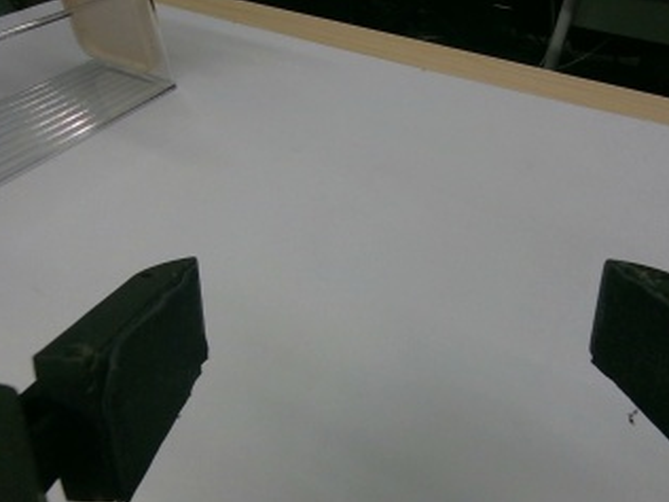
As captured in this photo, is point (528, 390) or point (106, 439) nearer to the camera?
point (106, 439)

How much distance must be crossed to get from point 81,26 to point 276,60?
15.1cm

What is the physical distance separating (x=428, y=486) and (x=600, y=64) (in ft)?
6.25

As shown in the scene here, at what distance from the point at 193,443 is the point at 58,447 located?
11.7 cm

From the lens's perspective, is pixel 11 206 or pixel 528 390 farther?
pixel 11 206

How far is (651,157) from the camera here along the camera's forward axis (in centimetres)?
27.7

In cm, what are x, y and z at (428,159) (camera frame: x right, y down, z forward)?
(5.9, -5.7, 28.4)

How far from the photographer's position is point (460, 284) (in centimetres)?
21.6

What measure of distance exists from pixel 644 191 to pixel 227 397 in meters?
0.25

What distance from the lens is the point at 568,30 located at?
54.96 inches

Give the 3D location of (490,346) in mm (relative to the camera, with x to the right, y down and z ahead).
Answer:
(66, 40, 192)

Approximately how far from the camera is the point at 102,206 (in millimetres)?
263

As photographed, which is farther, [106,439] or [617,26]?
[617,26]

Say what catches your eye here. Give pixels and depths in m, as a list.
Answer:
- case (115, 30): 0.348 m
- tray (5, 126): 0.323 m

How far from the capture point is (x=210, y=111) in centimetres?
33.3

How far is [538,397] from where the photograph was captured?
0.578 feet

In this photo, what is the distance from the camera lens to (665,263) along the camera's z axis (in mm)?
219

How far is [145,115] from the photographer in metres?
0.33
